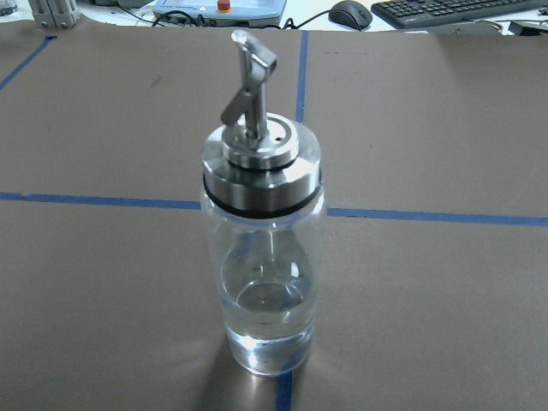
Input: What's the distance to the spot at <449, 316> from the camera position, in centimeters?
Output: Somewhere near 29.5 cm.
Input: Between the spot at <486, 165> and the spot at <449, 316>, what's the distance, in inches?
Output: ~7.7 in
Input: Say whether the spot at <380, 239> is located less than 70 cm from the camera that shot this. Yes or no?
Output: Yes
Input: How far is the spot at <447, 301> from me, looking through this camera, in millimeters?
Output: The spot at <447, 301> sits about 304 mm away.
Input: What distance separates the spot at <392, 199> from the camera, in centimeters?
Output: Roughly 38.0 cm from the viewpoint.
